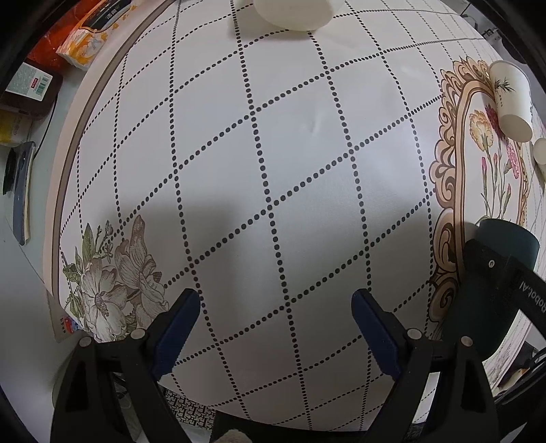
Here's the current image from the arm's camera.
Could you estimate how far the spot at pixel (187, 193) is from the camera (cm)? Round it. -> Approximately 12 centimeters
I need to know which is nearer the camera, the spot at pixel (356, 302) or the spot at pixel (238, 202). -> The spot at pixel (356, 302)
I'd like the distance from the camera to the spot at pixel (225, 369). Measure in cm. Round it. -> Approximately 14 centimeters
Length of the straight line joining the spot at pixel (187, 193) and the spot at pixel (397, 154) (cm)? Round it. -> Approximately 14 centimeters
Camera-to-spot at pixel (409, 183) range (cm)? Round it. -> Approximately 12 centimeters
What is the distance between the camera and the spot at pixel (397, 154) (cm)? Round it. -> Approximately 12 centimeters
